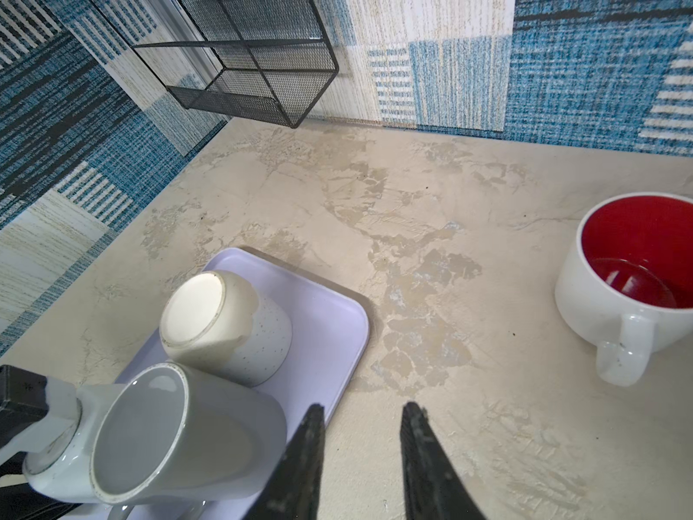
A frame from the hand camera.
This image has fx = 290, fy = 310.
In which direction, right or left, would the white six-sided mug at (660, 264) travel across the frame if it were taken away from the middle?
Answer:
Right.
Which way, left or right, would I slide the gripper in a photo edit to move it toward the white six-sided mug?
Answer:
Right.
